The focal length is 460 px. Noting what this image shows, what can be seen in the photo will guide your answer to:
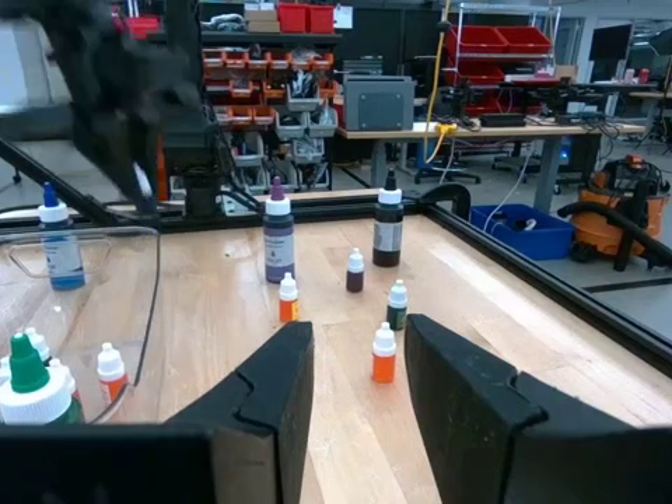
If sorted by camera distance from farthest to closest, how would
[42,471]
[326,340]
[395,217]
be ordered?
1. [395,217]
2. [326,340]
3. [42,471]

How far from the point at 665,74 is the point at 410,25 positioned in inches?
88.31

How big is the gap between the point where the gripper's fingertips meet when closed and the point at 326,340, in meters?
0.31

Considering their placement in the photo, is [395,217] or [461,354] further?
[395,217]

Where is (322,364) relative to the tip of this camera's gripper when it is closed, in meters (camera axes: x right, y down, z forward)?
(-0.017, 0.074, 0.265)

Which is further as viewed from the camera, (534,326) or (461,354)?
(534,326)

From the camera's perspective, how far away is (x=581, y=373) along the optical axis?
37.8cm

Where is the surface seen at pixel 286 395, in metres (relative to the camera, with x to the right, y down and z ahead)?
(-0.007, 0.021, 0.065)

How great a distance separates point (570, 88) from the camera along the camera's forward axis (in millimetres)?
3171

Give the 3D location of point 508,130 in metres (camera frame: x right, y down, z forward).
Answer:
(0.840, -0.590, 2.242)

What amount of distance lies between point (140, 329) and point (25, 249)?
0.30m

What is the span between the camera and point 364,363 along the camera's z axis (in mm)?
380

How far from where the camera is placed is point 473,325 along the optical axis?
1.456 feet

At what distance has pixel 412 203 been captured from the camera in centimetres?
77.7

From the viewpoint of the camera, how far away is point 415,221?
0.75 m

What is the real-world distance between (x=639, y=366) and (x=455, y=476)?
396mm

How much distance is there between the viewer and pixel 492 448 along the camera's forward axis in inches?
2.59

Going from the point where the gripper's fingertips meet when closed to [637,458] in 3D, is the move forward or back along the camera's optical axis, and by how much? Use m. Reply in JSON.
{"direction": "back", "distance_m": 0.069}

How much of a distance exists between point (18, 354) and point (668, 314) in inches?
92.56

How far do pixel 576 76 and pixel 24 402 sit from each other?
3.95 meters

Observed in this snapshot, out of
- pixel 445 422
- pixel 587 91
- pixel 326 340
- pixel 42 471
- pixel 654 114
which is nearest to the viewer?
pixel 42 471

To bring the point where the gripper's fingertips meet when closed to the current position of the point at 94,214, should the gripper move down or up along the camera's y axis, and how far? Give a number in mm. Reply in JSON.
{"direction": "up", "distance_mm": 73}

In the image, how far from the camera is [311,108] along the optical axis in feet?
6.69

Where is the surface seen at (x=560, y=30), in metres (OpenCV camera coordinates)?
(1.877, -1.858, 3.856)

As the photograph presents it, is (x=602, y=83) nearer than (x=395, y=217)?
No

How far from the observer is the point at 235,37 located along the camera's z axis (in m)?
1.88

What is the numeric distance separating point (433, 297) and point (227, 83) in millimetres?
1776
